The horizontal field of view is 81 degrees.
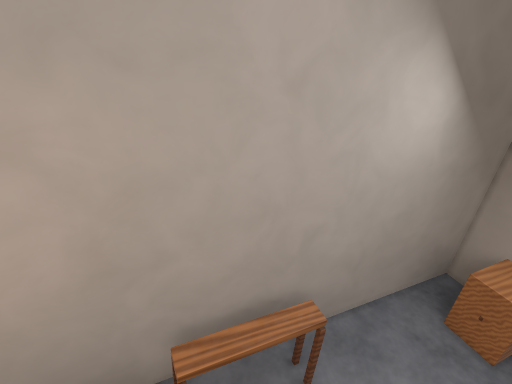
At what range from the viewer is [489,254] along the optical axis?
266.2 centimetres

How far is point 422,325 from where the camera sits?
2.47m

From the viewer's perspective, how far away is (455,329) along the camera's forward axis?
7.909 feet

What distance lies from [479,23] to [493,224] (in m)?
1.74

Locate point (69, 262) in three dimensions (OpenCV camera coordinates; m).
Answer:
(-0.800, 0.302, 1.293)

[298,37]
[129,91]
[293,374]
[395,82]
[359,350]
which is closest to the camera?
[129,91]

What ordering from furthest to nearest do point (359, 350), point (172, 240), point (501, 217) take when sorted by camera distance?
point (501, 217)
point (359, 350)
point (172, 240)

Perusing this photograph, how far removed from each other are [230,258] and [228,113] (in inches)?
31.99

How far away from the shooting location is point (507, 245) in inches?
99.44

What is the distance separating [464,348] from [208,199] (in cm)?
232.8

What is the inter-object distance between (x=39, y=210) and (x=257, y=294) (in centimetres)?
128.9

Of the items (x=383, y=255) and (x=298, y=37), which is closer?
(x=298, y=37)

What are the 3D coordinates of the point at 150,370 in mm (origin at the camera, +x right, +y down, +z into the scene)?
(-643, 1088, 1838)

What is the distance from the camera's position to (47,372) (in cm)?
151.5

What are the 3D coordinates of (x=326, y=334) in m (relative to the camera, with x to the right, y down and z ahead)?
(0.543, 1.098, 2.324)

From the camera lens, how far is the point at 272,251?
5.927 feet

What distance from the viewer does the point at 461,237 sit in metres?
2.83

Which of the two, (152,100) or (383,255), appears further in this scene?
(383,255)

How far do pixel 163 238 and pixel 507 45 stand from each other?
7.572 ft

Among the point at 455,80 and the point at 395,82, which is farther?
the point at 455,80

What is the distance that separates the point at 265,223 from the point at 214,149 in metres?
0.55

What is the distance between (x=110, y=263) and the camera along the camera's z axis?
54.30 inches

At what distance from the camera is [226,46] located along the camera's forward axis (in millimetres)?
1156
